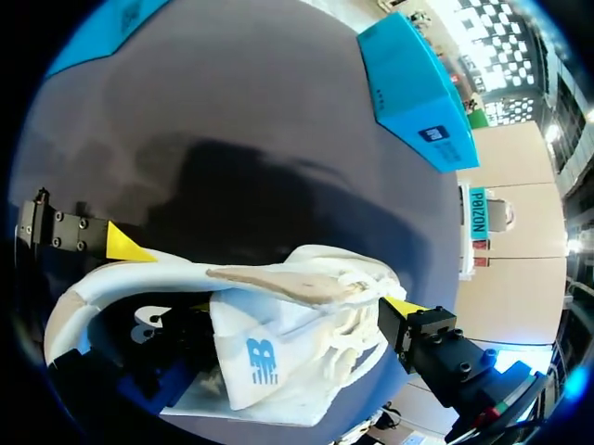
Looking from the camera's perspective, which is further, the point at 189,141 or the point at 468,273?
the point at 468,273

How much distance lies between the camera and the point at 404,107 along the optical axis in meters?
0.24

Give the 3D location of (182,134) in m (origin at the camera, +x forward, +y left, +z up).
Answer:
(0.126, 0.109, 0.079)

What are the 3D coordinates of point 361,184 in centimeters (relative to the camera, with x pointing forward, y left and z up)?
(25.2, -6.9, 5.9)

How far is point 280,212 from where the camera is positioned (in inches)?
7.18

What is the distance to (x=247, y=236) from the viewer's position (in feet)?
0.53

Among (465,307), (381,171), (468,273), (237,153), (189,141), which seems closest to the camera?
(189,141)

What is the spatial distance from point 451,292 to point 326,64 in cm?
81.7

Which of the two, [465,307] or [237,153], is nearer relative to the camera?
[237,153]

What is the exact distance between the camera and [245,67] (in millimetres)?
155

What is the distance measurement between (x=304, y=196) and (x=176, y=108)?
0.16m

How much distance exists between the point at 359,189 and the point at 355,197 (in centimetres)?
1.4

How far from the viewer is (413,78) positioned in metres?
0.21

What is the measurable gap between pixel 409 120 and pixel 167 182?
348 mm

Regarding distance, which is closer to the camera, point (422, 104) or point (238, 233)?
point (238, 233)

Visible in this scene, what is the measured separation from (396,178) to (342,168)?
0.450ft

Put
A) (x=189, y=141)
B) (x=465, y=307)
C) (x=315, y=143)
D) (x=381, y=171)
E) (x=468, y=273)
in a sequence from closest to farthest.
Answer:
(x=189, y=141)
(x=315, y=143)
(x=381, y=171)
(x=468, y=273)
(x=465, y=307)

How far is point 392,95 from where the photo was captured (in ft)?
0.83

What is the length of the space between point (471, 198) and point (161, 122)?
176.3cm

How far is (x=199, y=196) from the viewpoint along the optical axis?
0.14 m

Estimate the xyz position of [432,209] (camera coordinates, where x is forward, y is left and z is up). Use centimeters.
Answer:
(42.4, -31.1, 4.8)

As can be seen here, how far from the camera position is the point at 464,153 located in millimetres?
334

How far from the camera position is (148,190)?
4.41 inches
